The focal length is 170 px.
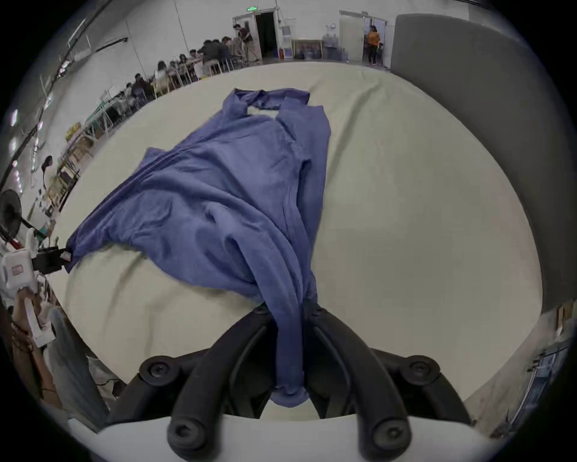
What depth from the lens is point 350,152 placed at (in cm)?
22.6

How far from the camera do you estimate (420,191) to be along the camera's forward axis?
18.7 centimetres

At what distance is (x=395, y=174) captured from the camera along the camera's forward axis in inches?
7.88

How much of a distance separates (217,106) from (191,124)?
0.103 meters

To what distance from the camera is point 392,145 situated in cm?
22.9

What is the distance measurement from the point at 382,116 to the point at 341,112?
9.7 centimetres

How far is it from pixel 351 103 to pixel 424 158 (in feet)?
0.704

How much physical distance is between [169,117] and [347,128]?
58.6 centimetres

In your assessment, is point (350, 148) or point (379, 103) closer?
point (350, 148)

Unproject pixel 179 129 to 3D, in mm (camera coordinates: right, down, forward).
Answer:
(-281, -263, 330)

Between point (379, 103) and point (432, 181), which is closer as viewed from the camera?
point (432, 181)

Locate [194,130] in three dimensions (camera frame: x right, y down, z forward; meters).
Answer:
(-0.215, -0.231, 0.308)

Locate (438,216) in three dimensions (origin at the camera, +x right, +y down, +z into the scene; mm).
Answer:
(205, -21, 174)

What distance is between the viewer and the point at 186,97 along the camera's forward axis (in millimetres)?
544

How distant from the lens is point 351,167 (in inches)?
8.45

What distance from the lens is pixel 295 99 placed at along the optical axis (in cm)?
31.5

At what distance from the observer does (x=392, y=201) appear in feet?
0.615

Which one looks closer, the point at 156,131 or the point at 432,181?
the point at 432,181

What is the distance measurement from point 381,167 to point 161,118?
2.429ft

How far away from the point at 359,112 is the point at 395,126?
3.21 inches

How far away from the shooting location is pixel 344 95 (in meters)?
0.340
